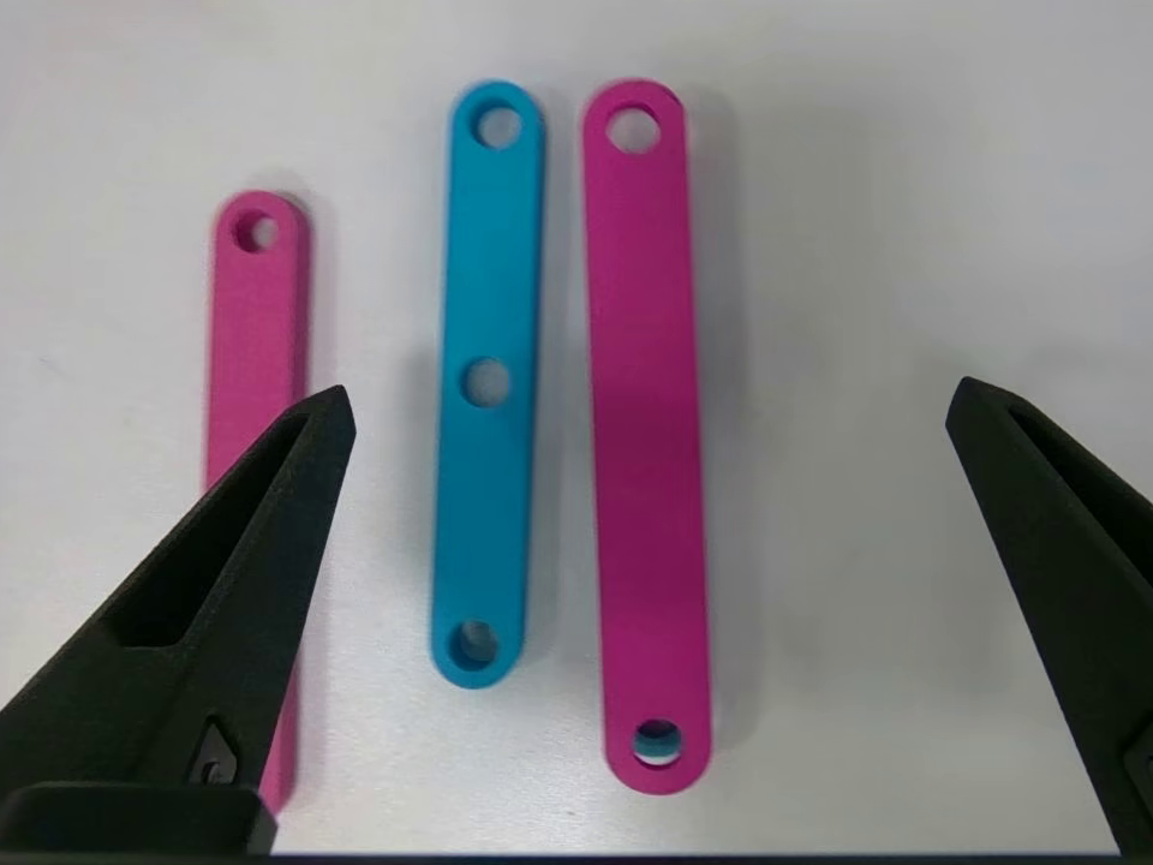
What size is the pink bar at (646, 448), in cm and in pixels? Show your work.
True size ≈ 13.0 cm
Opposite edges: (632, 80), (660, 793)
Apparent size = √((660 - 632)² + (793 - 80)²) = 714 px
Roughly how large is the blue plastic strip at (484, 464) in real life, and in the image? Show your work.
True size ≈ 11.7 cm
Opposite edges: (476, 688), (500, 81)
Apparent size = √((500 - 476)² + (688 - 81)²) = 607 px
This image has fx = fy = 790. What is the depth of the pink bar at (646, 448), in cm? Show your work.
Depth = focal length · true size / apparent size = 790 · 13.0 / 714 = 14.4 cm
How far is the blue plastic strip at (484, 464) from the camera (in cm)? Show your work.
Depth = focal length · true size / apparent size = 790 · 11.7 / 607 = 15.2 cm
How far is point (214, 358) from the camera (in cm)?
15.6
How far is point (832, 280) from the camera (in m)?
0.153
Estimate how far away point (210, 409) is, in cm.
15.6
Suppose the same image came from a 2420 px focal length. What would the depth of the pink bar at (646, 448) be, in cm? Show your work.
Depth = focal length · true size / apparent size = 2420 · 13.0 / 714 = 44.1 cm
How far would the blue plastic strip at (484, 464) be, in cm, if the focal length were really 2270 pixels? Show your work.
Depth = focal length · true size / apparent size = 2270 · 11.7 / 607 = 43.8 cm
